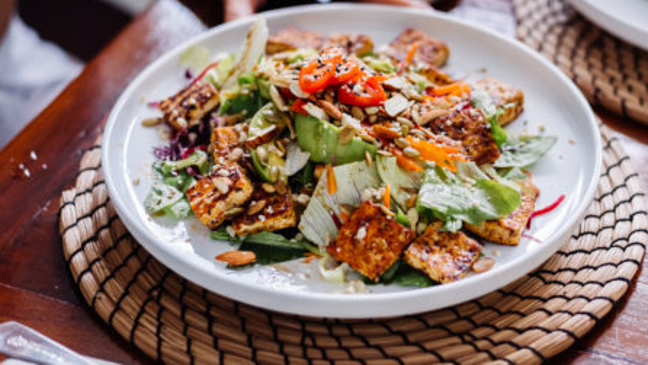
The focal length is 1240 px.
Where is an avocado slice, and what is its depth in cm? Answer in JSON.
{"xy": [329, 141], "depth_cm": 66.8}
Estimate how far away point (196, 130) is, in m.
0.711
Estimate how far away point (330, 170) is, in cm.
66.4
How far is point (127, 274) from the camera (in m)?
0.659
